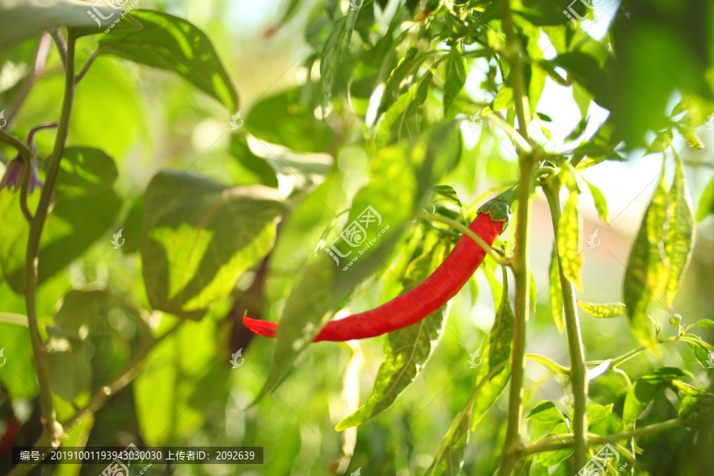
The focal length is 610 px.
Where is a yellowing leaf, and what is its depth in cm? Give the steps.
Pixel: (646, 267)
Edges: (640, 340), (662, 174)
Apparent span = sqrt((662 - 640)^2 + (340 - 174)^2) = 167 px
Actual span ≈ 6.2 cm
Distance from the camera = focal length * actual span / apparent span = 610 * 6.2 / 167 = 22.6 cm
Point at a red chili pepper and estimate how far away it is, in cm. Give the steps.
Pixel: (419, 293)
Edges: (266, 336), (507, 217)
Apparent span = sqrt((507 - 266)^2 + (336 - 217)^2) = 269 px
Actual span ≈ 11.4 cm
Distance from the camera = focal length * actual span / apparent span = 610 * 11.4 / 269 = 25.9 cm
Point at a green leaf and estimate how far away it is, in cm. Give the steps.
Pixel: (396, 212)
Edges: (258, 397), (451, 121)
Apparent span = sqrt((451 - 258)^2 + (397 - 121)^2) = 337 px
Actual span ≈ 11.4 cm
Distance from the camera = focal length * actual span / apparent span = 610 * 11.4 / 337 = 20.6 cm
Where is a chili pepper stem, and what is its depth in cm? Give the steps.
Pixel: (572, 339)
Edges: (548, 180), (584, 463)
Apparent span = sqrt((584 - 548)^2 + (463 - 180)^2) = 285 px
Actual span ≈ 11.9 cm
Distance from the camera = focal length * actual span / apparent span = 610 * 11.9 / 285 = 25.5 cm
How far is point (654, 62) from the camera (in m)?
0.185
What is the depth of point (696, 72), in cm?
18.5
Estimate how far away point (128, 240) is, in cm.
44.9
